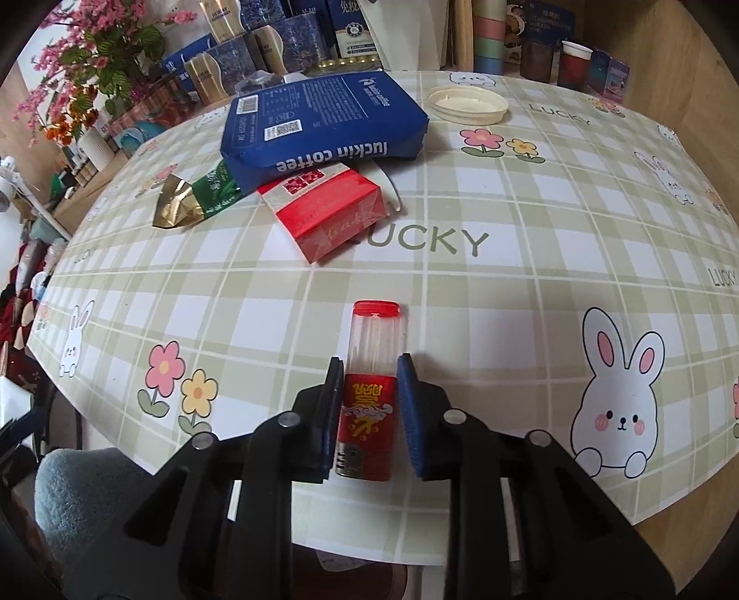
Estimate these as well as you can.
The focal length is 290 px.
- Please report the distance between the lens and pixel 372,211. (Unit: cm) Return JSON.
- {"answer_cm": 16.2}
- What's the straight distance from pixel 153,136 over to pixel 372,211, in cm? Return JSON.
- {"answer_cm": 76.7}
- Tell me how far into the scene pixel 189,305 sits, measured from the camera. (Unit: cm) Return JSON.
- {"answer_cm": 17.2}
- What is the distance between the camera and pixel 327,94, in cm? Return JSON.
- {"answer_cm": 19.6}
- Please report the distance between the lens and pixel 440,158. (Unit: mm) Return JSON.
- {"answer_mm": 210}
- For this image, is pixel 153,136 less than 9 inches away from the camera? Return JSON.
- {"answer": false}
